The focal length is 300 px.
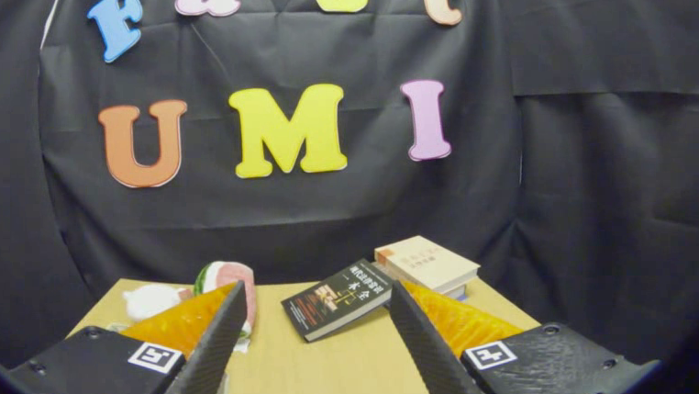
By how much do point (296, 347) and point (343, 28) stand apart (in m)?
1.06

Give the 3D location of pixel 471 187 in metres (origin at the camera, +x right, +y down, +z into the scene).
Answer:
(0.469, -0.027, 1.066)

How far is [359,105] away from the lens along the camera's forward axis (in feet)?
2.95

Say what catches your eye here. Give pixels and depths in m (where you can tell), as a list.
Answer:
- shoe (231, 279)
- dark book (338, 298): 0.680 m
- table (327, 390)

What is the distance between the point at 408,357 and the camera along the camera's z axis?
1.782 ft

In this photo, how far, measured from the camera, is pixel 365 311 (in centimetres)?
62.9

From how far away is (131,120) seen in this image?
0.74m

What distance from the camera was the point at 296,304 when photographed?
70.1cm

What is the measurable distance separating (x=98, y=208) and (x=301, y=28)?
1.00m

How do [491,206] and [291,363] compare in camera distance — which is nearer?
[291,363]

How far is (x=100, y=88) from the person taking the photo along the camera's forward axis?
0.68m

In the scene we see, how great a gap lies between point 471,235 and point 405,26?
0.94 meters

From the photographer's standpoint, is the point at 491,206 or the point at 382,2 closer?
the point at 382,2

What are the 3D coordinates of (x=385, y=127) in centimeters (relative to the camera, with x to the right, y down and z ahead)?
(12.0, -25.6, 93.2)

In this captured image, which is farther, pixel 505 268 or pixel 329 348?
pixel 505 268

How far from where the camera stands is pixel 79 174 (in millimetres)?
705

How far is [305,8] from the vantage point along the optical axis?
0.78 meters

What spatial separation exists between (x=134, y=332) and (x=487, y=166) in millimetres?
1167
